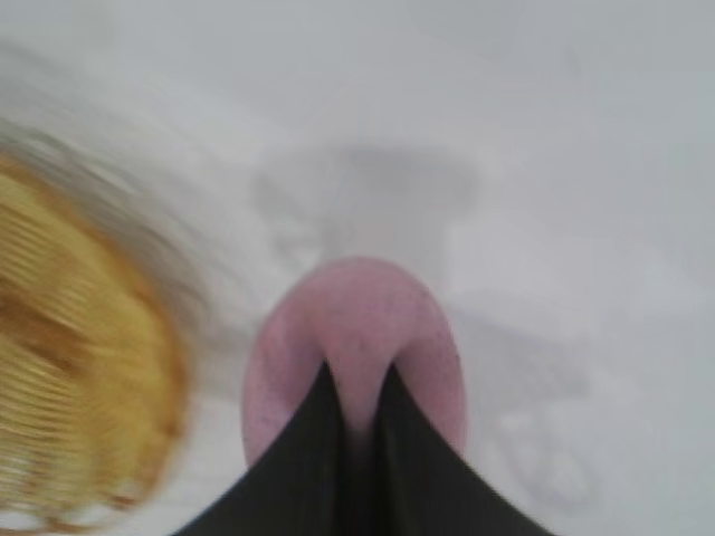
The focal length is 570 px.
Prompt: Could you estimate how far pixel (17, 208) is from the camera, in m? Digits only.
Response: 0.228

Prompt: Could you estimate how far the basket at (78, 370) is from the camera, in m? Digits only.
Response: 0.232

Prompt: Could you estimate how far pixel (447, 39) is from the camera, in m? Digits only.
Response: 0.215

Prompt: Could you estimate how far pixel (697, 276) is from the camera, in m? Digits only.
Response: 0.218

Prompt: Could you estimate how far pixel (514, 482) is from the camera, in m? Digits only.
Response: 0.254

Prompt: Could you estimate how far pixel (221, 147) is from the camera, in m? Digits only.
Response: 0.221

